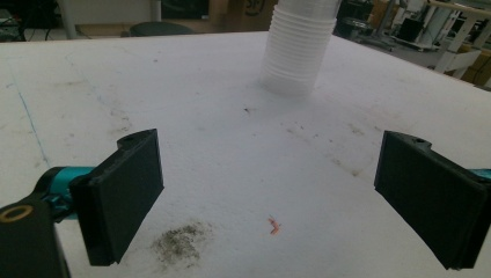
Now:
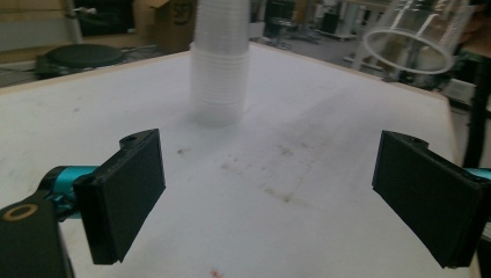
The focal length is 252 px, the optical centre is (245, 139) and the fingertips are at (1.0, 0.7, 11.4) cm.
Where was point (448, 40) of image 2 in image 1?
out of view
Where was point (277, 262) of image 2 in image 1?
[339, 227]
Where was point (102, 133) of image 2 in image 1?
[176, 83]
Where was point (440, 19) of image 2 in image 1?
out of view
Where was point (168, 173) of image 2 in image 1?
[234, 126]
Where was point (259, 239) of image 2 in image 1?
[322, 202]
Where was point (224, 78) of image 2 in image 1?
[302, 43]
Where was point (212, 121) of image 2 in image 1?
[281, 88]
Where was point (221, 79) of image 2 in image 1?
[300, 44]
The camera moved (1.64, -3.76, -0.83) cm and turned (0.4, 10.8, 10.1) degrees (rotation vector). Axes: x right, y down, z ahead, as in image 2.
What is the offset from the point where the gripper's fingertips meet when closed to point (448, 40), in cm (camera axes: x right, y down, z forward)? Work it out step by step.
In image 1: out of view, so can't triangulate
Estimated depth ≈ 20.4 cm
Right of the camera ≈ 16.6 cm
Down from the camera ≈ -8.1 cm
From the fingertips = (right, down, depth) − fingertips = (16.6, -8.1, 20.4) − (1.0, 0.7, 11.4) = (15.6, -8.8, 9.0) cm
If I closed now, would that point be between the fingertips? no
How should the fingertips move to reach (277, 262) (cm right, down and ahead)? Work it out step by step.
In image 1: (339, 227)
Lens distortion: small
Without the rotation = (339, 227) rotated by (-0.4, -10.8, -10.1) degrees = (301, 211)
Parallax in y = 211 − 262 = -51 px
Pixels from centre = 211 − 139 = 72 px
Depth = (focal length × move down − pixels from centre × move ahead) / parallax = (252 × (-3.76) − 72 × (-0.83)) / (-51) = (-947.52 − (-59.76)) / (-51) = -887.76 / (-51) = 17.4 cm
Right of the camera = (x − centre x) × depth / focal length = (277 − 245) × 17.4 / 252 = 2.2 cm
Down from the camera = (y − centre y) × depth / focal length = (262 − 139) × 17.4 / 252 = 8.5 cm
From the fingertips = (right, down, depth) − fingertips = (2.2, 8.5, 17.4) − (1.0, 0.7, 11.4) = (1.2, 7.8, 6.0) cm
If I closed now, would that point be between the fingertips? no
